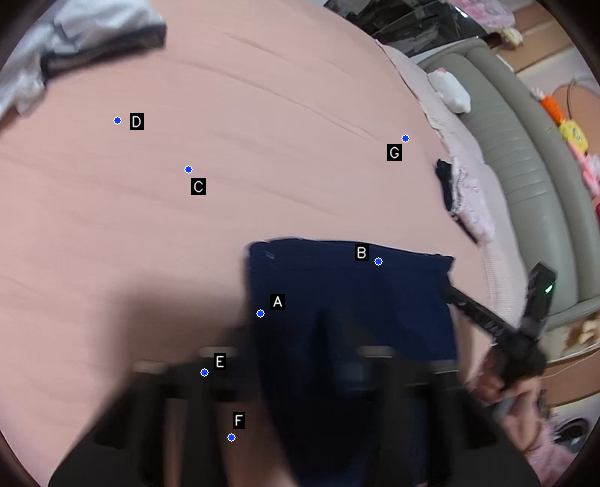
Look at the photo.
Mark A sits 5 in from the camera.
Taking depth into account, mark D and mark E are 7 in apart.
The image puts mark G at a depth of 14 in.
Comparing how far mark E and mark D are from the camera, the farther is mark D.
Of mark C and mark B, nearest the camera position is mark C.
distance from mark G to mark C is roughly 15 in
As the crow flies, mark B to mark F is 7 in.
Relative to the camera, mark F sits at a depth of 4 in.
